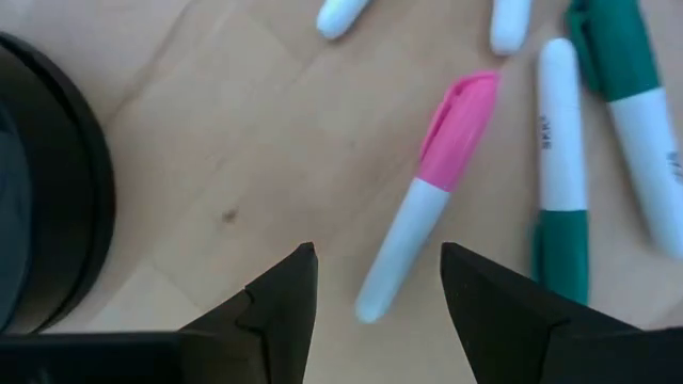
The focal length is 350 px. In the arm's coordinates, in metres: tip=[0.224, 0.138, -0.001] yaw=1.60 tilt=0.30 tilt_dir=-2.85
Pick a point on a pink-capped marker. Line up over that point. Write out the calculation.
Pink-capped marker: at (428, 208)
Going straight down, the gripper lands at: (376, 254)
Gap right in the image ≈ 0.015 m
Gap up in the image ≈ 0.015 m
Image right, in the arm's axes = (cos(yaw), sin(yaw)) = (cos(1.60), sin(1.60)) = (-0.029, 1.000)
Image up, in the arm's axes = (-sin(yaw), cos(yaw)) = (-1.000, -0.029)
Move = gap right * image right + gap up * image up = 0.015 * (-0.029, 1.000) + 0.015 * (-1.000, -0.029) = (-0.015, 0.015) m
Target = tip + move = (0.224, 0.138) + (-0.015, 0.015) = (0.209, 0.153) m
Length of the move = sqrt((-0.015)^2 + 0.015^2) = 0.021 m
Lined up already (within 0.02 m)? 0.021 >= 0.02, so no
